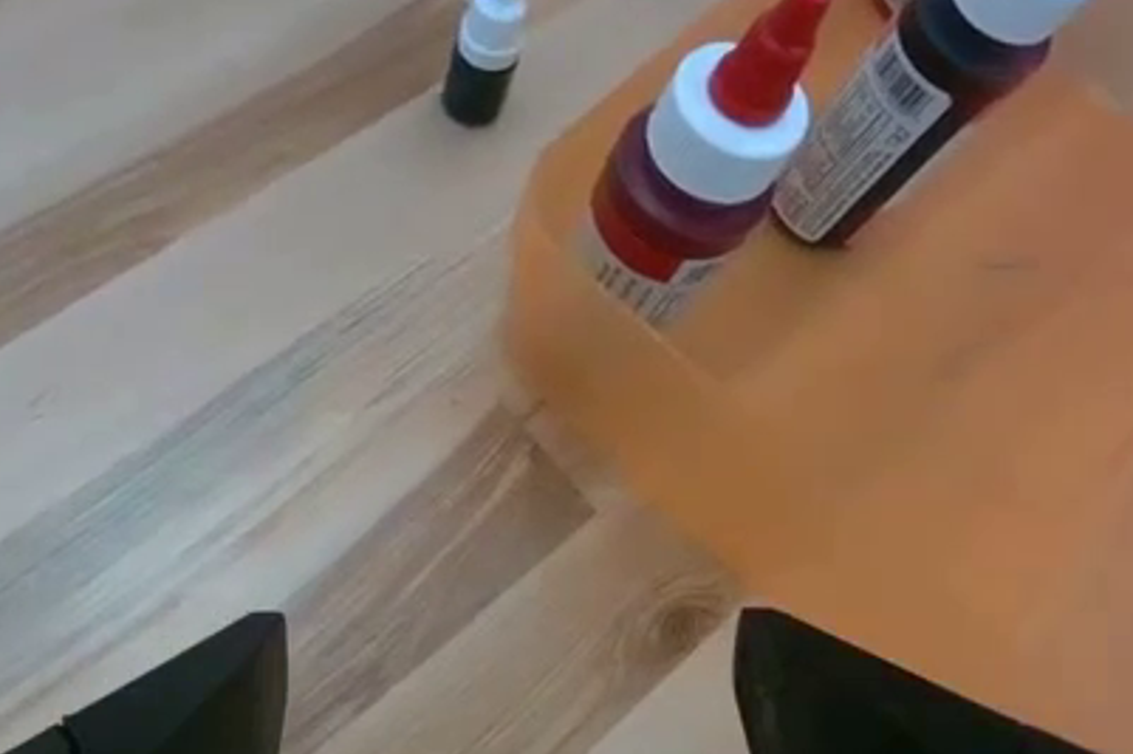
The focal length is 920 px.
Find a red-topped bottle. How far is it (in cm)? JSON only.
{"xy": [702, 151], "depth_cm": 17.2}
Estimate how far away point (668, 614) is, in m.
0.244
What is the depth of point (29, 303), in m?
0.242
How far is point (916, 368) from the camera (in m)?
0.279
